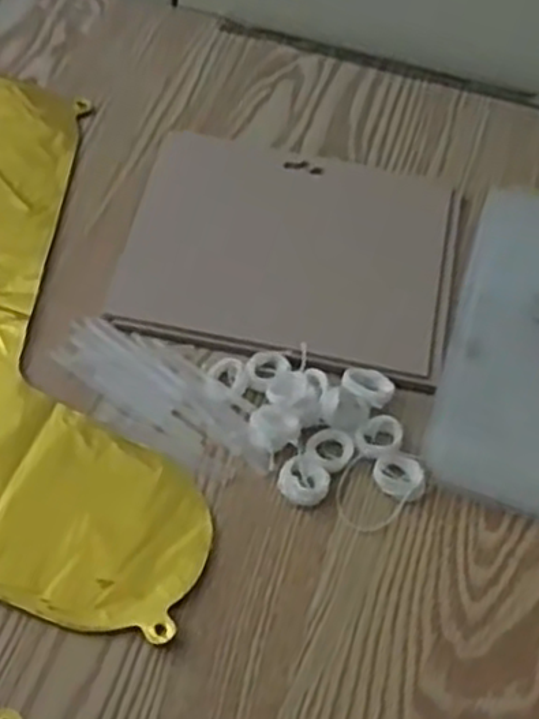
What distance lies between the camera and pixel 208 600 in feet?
1.444

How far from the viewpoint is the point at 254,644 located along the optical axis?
428mm

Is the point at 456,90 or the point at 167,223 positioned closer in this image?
the point at 167,223

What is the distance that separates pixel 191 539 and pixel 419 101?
39.7 cm

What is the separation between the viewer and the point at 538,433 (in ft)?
1.722

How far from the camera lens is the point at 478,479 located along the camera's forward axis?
50.9cm

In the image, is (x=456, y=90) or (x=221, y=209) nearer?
(x=221, y=209)

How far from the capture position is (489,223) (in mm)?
613

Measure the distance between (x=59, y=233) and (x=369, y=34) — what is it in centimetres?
30.3

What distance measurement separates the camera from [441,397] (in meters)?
0.528

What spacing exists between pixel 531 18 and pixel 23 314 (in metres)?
0.434

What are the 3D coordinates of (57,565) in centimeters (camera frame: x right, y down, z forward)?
(-10.7, 10.5, 44.0)

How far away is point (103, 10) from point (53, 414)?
0.381 metres

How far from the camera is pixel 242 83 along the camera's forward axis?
696 mm

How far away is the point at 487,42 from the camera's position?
2.408 ft

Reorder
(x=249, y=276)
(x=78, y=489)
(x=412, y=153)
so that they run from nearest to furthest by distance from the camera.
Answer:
1. (x=78, y=489)
2. (x=249, y=276)
3. (x=412, y=153)

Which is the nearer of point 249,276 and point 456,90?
point 249,276

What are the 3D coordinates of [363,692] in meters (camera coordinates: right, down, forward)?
(0.045, 0.159, 0.421)

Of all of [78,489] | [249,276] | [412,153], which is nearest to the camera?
[78,489]

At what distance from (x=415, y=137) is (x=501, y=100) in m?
0.080

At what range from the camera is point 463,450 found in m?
0.514

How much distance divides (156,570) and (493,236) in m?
0.312

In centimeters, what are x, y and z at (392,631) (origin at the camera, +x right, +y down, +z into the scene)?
(6.0, 13.5, 44.4)
